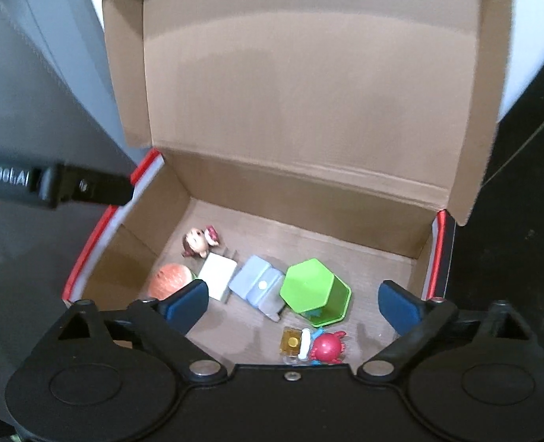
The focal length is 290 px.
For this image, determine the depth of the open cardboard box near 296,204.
It's roughly 28.0 centimetres from the lens.
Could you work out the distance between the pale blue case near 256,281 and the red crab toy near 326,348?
8.9 centimetres
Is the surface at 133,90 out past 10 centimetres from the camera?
yep
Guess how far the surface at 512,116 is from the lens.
Approximately 16.4 centimetres.
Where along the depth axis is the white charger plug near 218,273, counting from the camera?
The camera is 31.5 centimetres from the white charger plug near 218,273.
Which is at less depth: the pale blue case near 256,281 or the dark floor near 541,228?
Closer: the dark floor
